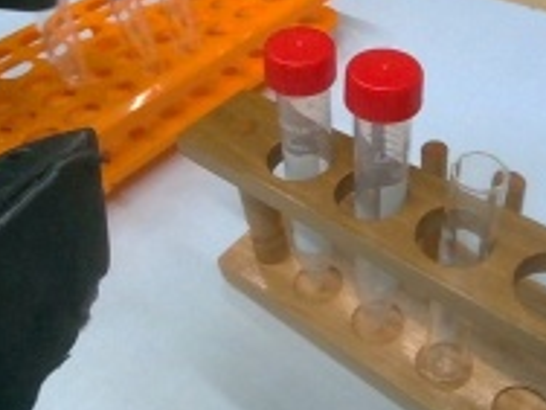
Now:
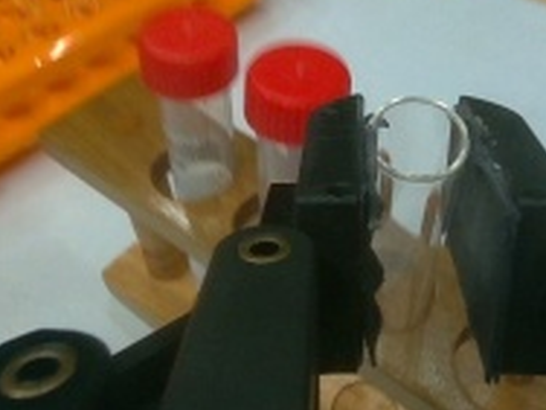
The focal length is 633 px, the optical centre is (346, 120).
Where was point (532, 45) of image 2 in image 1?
out of view
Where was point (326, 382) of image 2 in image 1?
[410, 340]
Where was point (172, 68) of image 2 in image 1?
[290, 70]
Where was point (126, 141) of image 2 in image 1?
[245, 139]
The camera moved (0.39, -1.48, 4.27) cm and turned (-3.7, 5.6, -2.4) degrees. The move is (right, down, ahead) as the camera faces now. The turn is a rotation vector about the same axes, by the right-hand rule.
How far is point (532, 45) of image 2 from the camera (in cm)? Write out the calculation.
In image 1: out of view, so can't triangulate
Depth ≈ 34.7 cm
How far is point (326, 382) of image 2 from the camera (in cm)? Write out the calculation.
In image 1: (410, 340)
Lens distortion: small
Corrected for the turn = (410, 340) rotated by (3.7, -5.6, 2.4) degrees = (339, 295)
Parallax in y = 295 - 382 = -87 px
Pixels from centre = 295 - 120 = 175 px
Depth = (focal length * move down - pixels from centre * move ahead) / parallax = (633 * (-1.48) - 175 * 4.27) / (-87) = (-936.84 - 747.25) / (-87) = -1684.09 / (-87) = 19.4 cm
